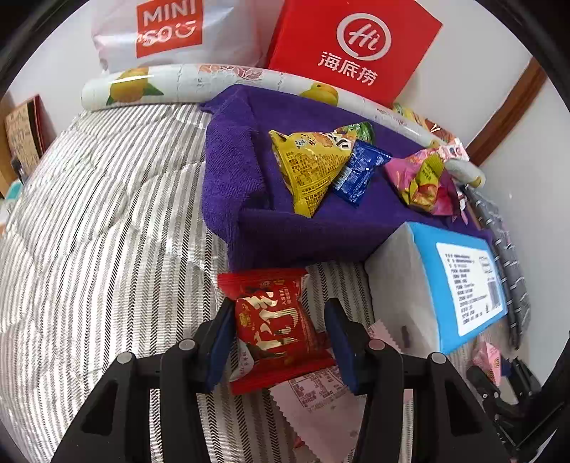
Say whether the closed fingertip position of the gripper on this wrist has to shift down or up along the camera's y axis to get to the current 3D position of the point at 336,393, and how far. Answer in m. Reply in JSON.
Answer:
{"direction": "down", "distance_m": 0.036}

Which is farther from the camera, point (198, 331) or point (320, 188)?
point (320, 188)

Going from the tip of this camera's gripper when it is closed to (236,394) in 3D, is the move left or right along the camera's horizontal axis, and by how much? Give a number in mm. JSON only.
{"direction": "left", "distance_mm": 22}

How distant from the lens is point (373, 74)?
0.24 m

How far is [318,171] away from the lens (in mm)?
145

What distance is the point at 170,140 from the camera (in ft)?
0.59

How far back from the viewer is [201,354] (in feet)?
0.23

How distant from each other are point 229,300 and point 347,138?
0.494ft

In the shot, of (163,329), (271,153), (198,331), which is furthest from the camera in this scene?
(271,153)

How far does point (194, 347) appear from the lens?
0.239ft

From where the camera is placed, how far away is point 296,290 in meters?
0.12

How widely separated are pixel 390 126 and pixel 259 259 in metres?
0.30

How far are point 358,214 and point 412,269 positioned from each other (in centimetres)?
8.5

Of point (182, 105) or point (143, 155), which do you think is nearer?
point (143, 155)

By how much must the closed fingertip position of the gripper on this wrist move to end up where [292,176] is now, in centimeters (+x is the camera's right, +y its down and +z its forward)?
(0.8, -8.3, 1.3)

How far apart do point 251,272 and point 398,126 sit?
12.75 inches

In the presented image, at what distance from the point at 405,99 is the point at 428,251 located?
1.595 feet

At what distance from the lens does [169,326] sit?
10.7 cm

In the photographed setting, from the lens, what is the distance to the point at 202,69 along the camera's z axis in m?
0.18

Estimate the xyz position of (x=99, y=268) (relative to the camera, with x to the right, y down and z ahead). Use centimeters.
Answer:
(-11.9, 1.4, 10.7)

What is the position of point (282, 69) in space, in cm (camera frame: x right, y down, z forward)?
(0.2, -25.9, 24.2)

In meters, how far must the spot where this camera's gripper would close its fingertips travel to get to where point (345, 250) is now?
0.06

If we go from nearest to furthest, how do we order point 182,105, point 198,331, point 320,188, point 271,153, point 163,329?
point 198,331 < point 163,329 < point 320,188 < point 271,153 < point 182,105

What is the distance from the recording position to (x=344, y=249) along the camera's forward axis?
0.454 feet

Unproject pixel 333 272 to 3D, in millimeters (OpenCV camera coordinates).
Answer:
(38, 18, 154)

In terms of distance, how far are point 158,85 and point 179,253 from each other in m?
0.22

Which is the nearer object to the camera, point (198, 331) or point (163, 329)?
point (198, 331)
